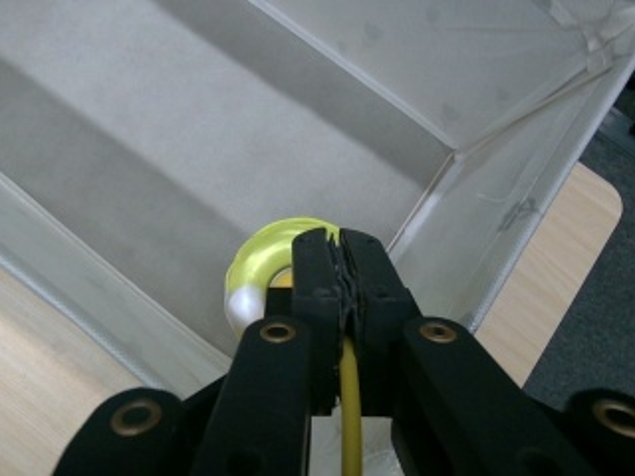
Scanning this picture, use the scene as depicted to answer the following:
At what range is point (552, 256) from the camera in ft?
1.323

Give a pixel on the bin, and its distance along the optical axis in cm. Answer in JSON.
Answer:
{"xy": [510, 199], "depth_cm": 22.9}

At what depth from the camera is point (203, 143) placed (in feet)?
1.224

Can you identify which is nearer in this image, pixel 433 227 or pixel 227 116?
pixel 433 227

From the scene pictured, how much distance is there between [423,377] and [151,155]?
353mm

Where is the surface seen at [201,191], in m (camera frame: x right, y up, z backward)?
(-0.100, 0.040, -0.366)

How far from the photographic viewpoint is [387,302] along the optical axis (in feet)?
0.264

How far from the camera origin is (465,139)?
15.04 inches

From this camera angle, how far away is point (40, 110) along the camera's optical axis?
35.9 cm

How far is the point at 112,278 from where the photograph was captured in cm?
33.9

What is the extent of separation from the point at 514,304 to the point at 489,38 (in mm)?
224

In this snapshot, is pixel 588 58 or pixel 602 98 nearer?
pixel 602 98

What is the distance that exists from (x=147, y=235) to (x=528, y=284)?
1.103 feet

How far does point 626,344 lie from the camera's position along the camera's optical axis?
118.3cm

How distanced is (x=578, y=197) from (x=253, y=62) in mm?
329

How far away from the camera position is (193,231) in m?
0.360

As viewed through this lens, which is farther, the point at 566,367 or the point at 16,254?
the point at 566,367

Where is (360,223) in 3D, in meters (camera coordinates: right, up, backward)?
(0.037, 0.013, -0.380)
